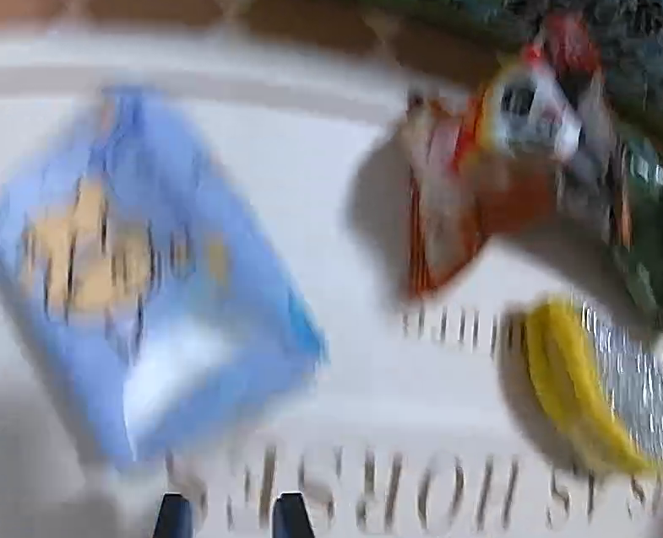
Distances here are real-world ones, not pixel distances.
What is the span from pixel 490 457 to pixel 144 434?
0.115 meters

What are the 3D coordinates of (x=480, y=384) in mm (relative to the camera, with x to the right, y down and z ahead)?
(51, 37, 169)

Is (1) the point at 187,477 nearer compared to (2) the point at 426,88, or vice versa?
(1) the point at 187,477

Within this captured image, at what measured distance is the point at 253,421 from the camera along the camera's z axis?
14.5 centimetres

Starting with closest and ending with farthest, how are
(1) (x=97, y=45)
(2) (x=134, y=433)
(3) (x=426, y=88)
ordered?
(2) (x=134, y=433) < (1) (x=97, y=45) < (3) (x=426, y=88)

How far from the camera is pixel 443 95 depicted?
0.597ft

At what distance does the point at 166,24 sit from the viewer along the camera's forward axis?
0.154 meters

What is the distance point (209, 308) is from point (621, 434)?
150mm

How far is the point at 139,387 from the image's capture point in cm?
12.7

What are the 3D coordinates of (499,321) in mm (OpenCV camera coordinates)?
(59, 16, 175)

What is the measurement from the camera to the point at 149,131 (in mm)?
142

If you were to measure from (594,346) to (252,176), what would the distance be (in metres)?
0.128

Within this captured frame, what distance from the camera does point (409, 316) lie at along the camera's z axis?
0.164 m

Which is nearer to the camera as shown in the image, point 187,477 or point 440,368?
point 187,477

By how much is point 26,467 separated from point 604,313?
0.707 feet

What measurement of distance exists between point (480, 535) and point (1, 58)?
0.760ft

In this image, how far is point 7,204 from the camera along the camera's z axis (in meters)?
0.127

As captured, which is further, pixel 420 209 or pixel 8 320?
pixel 420 209

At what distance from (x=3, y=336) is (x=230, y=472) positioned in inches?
3.09

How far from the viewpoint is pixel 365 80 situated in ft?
0.563

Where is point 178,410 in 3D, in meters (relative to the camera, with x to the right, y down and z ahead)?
(-0.040, 0.037, 0.129)

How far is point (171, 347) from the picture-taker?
0.430 feet

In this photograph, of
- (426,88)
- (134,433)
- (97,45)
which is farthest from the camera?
(426,88)
